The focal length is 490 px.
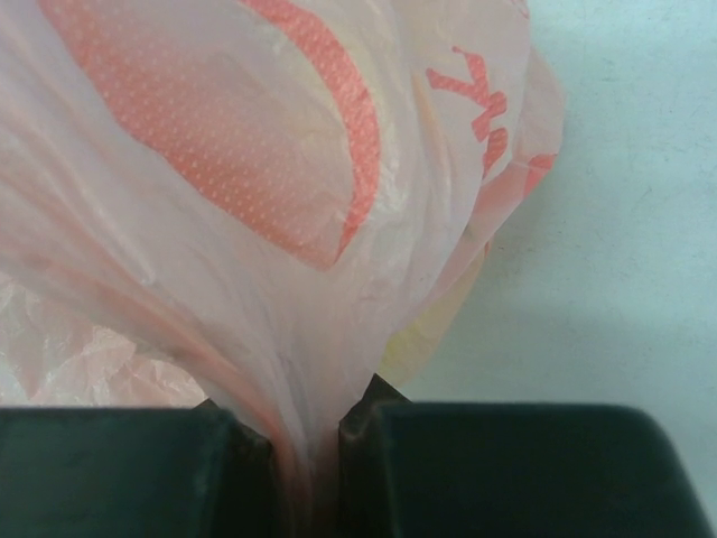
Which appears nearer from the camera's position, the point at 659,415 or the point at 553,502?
the point at 553,502

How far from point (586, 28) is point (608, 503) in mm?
211

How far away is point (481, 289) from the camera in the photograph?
20.3 cm

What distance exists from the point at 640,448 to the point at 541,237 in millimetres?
175

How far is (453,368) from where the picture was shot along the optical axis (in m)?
0.205

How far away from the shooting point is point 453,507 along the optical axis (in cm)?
3.1

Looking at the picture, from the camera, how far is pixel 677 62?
0.620 ft

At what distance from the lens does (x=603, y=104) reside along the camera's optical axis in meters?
0.194

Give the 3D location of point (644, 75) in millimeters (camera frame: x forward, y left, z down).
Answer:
(191, -108, -73)

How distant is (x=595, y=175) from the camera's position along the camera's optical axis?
0.638ft

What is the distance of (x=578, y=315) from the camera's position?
19.4 centimetres

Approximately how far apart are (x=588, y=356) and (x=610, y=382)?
0.012 metres

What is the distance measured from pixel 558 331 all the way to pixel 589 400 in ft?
0.093

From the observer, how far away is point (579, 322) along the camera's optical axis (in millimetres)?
194

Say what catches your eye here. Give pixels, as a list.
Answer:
- bag (184, 202)

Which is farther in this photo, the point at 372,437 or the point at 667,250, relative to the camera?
the point at 667,250

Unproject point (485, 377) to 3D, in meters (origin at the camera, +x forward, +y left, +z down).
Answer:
(0.201, -0.051, 0.044)
